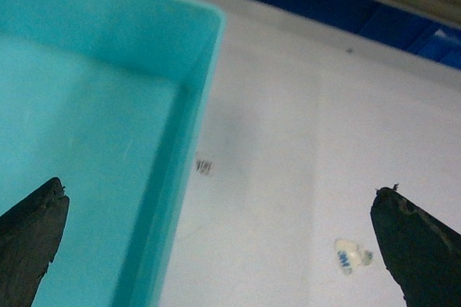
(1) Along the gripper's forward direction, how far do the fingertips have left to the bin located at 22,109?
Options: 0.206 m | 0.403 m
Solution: 0.206 m
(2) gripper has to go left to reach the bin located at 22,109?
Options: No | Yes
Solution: Yes
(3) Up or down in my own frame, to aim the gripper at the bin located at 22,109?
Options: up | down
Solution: down
